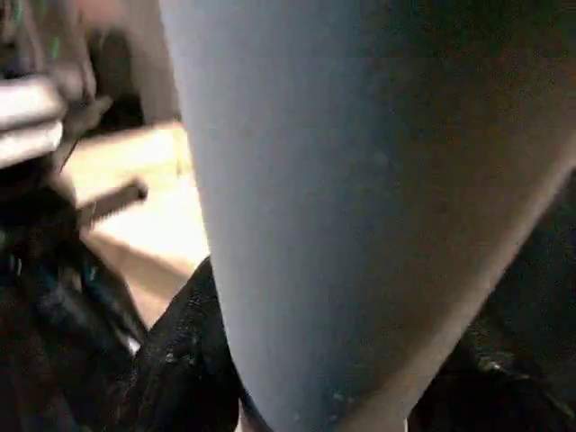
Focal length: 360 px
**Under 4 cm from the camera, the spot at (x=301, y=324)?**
No

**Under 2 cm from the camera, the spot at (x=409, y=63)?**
No

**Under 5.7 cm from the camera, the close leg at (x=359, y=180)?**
Yes

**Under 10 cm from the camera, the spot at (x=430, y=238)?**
Yes

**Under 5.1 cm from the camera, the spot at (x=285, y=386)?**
No

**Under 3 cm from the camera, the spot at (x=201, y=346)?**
No

